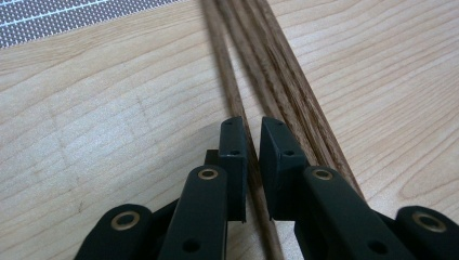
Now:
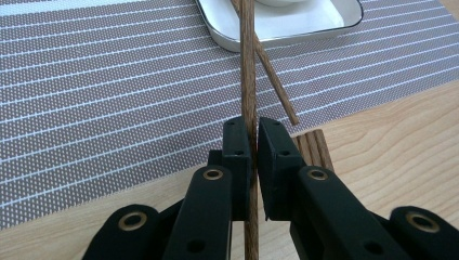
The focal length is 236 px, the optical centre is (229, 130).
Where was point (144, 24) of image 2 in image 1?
out of view
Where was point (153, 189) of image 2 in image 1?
[77, 37]
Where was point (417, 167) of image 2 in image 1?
[396, 16]
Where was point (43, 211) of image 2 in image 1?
out of view
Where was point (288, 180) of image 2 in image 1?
on the gripper
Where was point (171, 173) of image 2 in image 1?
[100, 22]
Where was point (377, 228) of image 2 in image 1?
on the gripper
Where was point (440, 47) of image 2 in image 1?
out of view
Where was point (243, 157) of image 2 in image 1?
on the gripper
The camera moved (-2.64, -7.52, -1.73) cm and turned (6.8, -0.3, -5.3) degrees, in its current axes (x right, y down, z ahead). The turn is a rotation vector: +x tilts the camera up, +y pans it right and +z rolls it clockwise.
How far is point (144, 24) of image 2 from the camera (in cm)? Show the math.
In image 1: out of view, so can't triangulate
Depth by eye: about 19.0 cm
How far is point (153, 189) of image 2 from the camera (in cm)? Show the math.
In image 1: (77, 37)
Lens distortion: small
With the camera's turn undone = (77, 37) rotated by (-6.8, 0.3, 5.3) degrees = (93, 56)
Shift in y = 56 - 189 = -133 px
Pixels from centre = 56 - 130 = -74 px
Depth = (focal length * move down - pixels from centre * move ahead) / shift = (236 * (-7.52) - (-74) * (-1.73)) / (-133) = (-1774.72 - 128.02) / (-133) = -1902.74 / (-133) = 14.3 cm
